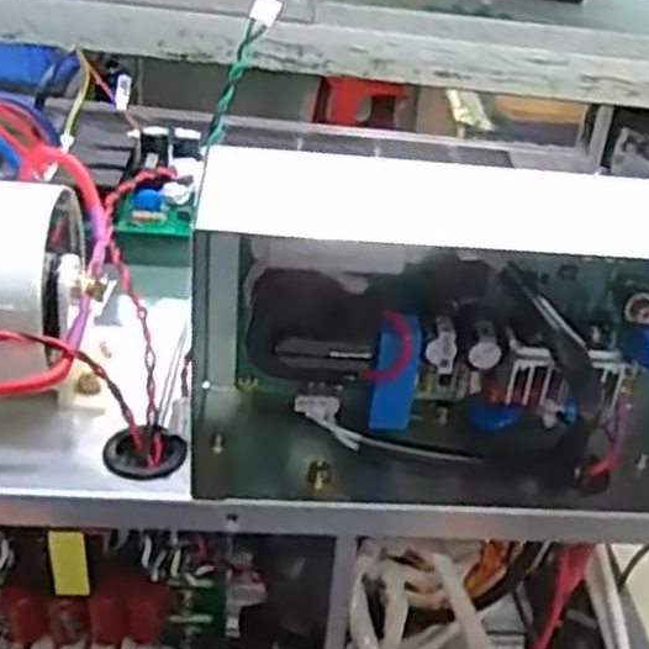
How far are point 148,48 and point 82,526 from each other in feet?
1.753

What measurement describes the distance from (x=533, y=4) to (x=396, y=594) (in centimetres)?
62.8

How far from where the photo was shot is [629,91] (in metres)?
0.780

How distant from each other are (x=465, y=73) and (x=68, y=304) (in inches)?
20.34

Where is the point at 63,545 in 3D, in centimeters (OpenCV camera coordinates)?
(-9.7, 8.4, 34.3)

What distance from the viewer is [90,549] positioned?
35.1 cm

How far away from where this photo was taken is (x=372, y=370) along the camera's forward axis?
0.318 m

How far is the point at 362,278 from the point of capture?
13.25 inches

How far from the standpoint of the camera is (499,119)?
1.873m

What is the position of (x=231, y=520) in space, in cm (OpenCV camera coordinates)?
(-3.3, 7.1, 32.9)

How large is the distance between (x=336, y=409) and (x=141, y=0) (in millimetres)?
532

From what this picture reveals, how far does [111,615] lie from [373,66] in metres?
0.538

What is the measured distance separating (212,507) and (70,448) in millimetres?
74

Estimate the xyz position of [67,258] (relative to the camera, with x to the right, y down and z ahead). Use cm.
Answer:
(-9.8, -2.5, 35.8)

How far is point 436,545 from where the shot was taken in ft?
1.256

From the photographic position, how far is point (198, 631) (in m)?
0.421

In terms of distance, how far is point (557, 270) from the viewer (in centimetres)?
33.9

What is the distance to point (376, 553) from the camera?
388mm
